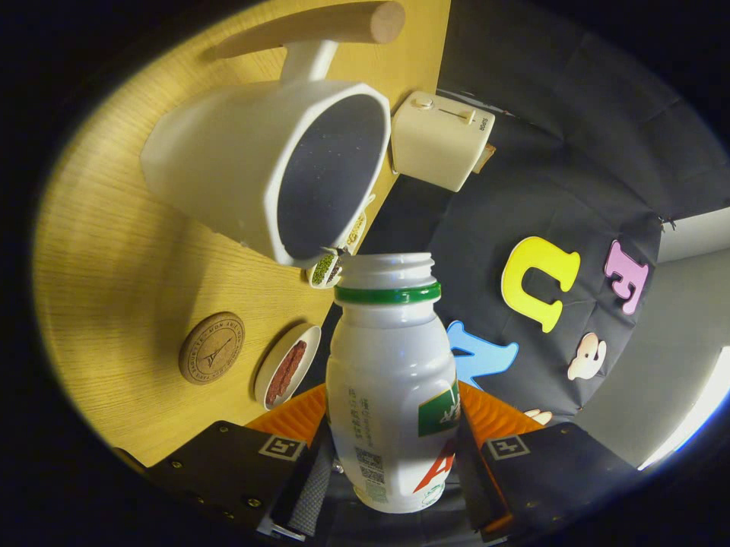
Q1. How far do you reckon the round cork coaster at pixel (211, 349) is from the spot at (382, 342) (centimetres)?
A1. Roughly 18.2 centimetres in a straight line.

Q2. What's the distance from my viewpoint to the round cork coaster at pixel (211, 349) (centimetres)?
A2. 18.2 centimetres, roughly.

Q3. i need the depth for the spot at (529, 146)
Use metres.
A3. 0.585 metres, roughly.

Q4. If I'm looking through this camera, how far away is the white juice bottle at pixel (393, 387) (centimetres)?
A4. That's 7.6 centimetres.

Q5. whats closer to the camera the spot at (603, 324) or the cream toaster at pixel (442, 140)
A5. That's the cream toaster at pixel (442, 140).

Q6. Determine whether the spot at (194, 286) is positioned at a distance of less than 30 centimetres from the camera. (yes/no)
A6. Yes

